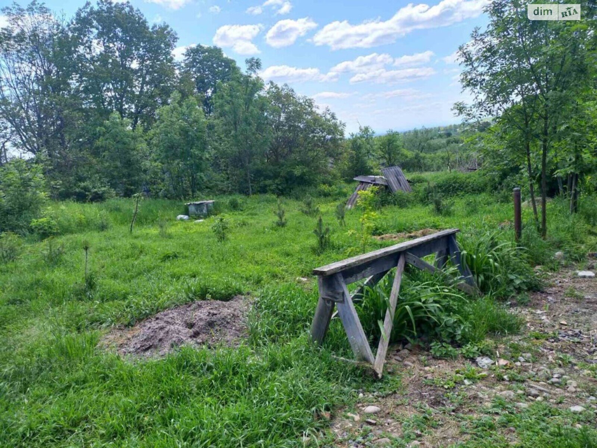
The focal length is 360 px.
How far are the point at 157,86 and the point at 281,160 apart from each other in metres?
11.3

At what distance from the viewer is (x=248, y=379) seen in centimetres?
281

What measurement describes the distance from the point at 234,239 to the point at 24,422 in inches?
237

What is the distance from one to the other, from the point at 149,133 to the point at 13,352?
14667mm

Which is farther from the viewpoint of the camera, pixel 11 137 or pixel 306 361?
pixel 11 137

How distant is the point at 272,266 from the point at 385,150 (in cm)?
1710

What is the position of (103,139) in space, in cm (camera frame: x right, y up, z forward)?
(-837, 363, 1548)

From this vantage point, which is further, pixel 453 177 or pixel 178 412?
pixel 453 177

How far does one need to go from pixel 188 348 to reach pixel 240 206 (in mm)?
11746

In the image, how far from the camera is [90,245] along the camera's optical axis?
707cm

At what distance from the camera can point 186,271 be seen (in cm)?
580

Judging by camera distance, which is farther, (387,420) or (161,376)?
(161,376)

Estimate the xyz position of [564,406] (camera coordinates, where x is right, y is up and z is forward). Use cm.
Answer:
(175, -120, 238)

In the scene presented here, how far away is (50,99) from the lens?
1923cm

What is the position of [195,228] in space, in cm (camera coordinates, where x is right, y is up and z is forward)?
(-292, -13, 1026)

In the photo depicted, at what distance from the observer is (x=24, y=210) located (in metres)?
10.2

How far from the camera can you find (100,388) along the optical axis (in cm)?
282

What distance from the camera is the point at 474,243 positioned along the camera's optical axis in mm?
4938

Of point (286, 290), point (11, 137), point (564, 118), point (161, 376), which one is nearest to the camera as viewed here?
point (161, 376)

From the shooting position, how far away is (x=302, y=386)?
101 inches

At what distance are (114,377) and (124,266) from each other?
3666mm

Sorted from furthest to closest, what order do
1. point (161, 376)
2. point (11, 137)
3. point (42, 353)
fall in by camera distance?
point (11, 137)
point (42, 353)
point (161, 376)

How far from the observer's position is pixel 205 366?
9.60 ft
